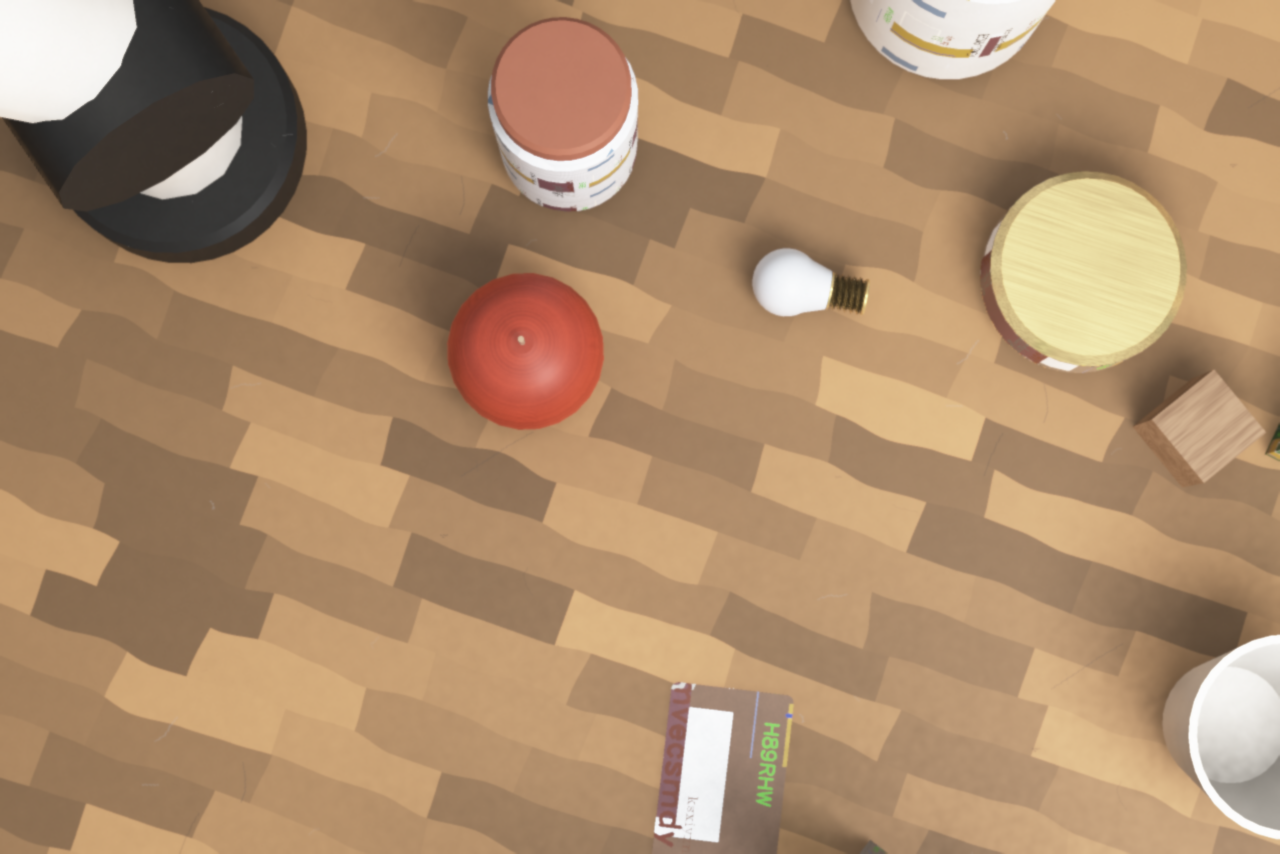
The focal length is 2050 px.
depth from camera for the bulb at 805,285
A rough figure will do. I'd say 35 inches.
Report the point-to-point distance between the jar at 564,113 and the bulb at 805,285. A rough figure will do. Estimated: 6 inches.
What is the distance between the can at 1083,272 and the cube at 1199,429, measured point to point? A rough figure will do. It's about 3 inches.
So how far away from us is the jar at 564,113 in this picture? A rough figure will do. 32 inches or so.
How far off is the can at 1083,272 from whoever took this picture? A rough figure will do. Approximately 35 inches.
